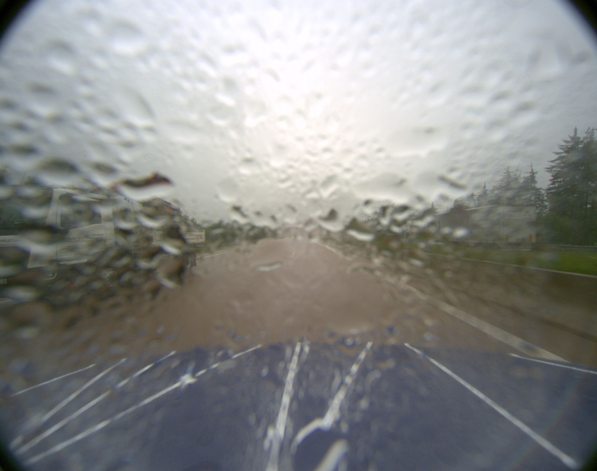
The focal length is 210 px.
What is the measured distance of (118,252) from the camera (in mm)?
6163

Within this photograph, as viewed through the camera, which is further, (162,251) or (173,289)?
(162,251)

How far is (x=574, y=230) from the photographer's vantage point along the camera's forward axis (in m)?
14.3

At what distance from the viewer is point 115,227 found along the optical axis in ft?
20.0

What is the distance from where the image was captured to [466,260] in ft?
20.0

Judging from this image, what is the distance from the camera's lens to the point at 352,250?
1655 cm

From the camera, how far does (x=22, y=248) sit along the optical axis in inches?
186

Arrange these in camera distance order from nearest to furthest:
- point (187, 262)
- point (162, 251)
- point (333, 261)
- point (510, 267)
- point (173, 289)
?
point (510, 267)
point (173, 289)
point (162, 251)
point (187, 262)
point (333, 261)

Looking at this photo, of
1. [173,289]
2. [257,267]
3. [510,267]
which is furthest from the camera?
[257,267]

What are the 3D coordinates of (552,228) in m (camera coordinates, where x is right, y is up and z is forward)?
(17.09, 0.62, 14.16)

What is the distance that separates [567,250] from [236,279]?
2038cm

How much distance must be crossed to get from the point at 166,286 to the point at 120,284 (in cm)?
164

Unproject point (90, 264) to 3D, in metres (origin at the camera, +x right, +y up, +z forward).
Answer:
(-5.35, -0.68, 5.35)

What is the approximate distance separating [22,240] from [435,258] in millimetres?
10808

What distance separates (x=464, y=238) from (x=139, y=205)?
1007 inches

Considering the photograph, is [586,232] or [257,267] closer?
[257,267]

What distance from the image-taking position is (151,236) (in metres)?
7.46

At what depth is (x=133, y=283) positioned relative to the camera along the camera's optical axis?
6586 millimetres

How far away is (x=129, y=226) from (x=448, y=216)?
89.1ft

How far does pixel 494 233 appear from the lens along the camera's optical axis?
17.0 meters

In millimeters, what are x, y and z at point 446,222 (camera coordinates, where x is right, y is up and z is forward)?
(16080, 1709, 22912)

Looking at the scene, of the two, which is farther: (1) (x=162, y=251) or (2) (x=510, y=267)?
(1) (x=162, y=251)

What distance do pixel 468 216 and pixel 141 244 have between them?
82.9ft
